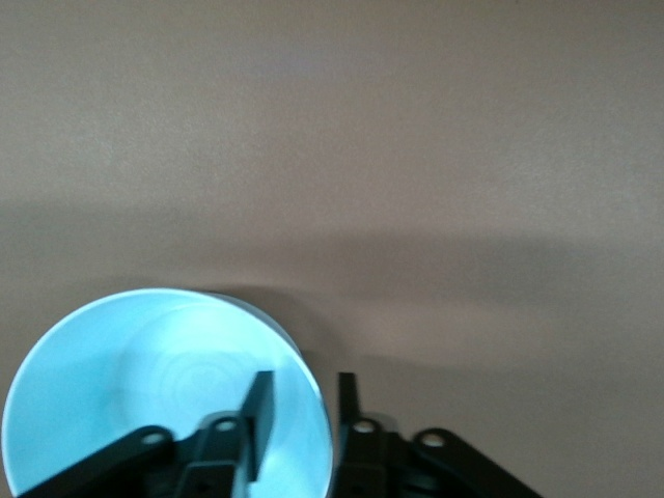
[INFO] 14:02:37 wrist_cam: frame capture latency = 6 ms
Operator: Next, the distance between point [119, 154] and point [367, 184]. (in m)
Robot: I'd say 0.110 metres.
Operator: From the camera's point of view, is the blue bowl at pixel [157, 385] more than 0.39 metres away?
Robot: No
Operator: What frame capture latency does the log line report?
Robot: The log line reports a frame capture latency of 6 ms.
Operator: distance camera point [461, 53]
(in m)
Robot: 0.172 metres, roughly.
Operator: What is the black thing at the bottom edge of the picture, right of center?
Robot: A gripper finger
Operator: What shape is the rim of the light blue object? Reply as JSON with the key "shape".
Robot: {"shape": "round"}
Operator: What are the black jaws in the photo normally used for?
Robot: Gripping and picking up objects
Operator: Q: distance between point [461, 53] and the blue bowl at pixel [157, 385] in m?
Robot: About 0.199 metres, straight-line.
